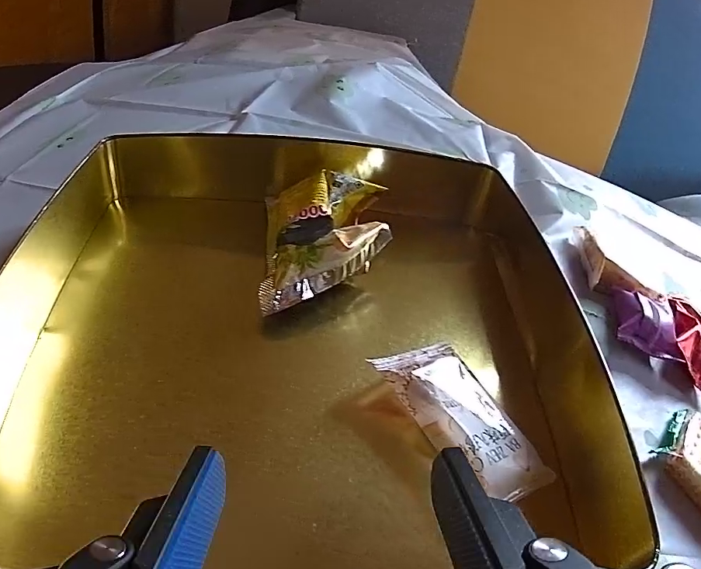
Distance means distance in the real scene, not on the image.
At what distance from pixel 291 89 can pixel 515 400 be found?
1.299ft

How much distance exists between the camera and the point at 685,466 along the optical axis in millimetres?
198

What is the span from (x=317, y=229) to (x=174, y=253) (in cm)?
9.1

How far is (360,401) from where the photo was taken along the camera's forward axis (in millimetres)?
218

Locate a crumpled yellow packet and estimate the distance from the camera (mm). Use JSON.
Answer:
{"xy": [318, 243], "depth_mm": 243}

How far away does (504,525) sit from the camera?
81 millimetres

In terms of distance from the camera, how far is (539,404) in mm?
228

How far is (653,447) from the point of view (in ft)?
0.726

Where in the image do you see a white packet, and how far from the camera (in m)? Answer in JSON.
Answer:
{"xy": [465, 431], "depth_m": 0.183}

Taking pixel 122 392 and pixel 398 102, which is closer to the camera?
pixel 122 392

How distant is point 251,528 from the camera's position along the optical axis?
0.543 ft

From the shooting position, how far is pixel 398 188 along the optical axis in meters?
0.322

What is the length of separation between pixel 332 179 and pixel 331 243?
7.1 cm

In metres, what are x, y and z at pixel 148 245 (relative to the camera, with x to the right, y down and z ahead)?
(-0.124, -0.026, 0.277)

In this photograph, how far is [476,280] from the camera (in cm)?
29.6

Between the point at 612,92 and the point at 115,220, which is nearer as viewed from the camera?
the point at 115,220

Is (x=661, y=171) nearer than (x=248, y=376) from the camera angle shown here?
No

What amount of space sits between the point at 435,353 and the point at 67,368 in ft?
0.595

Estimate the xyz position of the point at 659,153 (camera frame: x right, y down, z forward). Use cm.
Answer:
(68.3, -30.5, 87.0)
